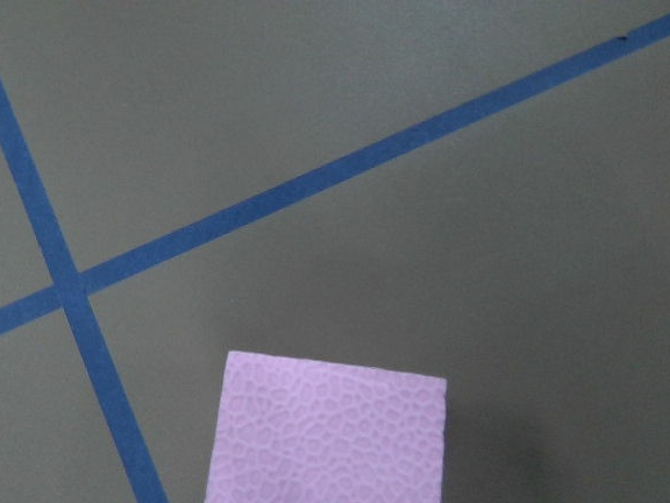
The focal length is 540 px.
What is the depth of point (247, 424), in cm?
16.1
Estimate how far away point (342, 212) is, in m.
0.217
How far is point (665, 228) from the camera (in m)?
0.217
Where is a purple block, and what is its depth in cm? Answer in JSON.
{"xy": [328, 459], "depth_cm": 15.7}
